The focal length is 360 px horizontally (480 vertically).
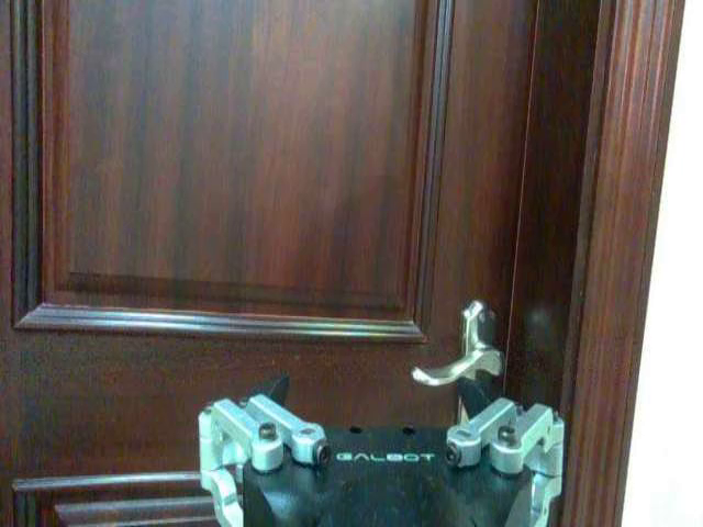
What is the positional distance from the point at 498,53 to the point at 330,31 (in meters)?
0.213

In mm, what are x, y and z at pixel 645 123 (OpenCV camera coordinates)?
(293, -109, 358)

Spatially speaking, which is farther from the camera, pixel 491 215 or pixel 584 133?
pixel 491 215

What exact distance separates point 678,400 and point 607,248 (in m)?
0.191

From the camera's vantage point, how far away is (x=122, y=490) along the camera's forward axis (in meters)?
0.390

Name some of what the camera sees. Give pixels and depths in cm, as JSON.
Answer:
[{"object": "door handle", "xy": [467, 358], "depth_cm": 42.3}]

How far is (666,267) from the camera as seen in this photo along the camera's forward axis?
0.404m

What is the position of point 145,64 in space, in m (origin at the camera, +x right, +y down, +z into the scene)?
(-0.222, -0.158, 0.367)

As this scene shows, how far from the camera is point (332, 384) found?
0.431 metres

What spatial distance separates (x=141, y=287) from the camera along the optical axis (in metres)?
0.383

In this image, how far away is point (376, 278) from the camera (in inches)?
17.25

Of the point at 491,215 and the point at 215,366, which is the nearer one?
the point at 215,366

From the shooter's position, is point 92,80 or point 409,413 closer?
point 92,80

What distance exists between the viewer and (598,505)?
0.378 meters

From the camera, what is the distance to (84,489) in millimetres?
381

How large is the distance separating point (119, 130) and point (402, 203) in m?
0.317

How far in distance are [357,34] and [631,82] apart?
289mm

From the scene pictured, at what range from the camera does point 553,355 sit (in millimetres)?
401
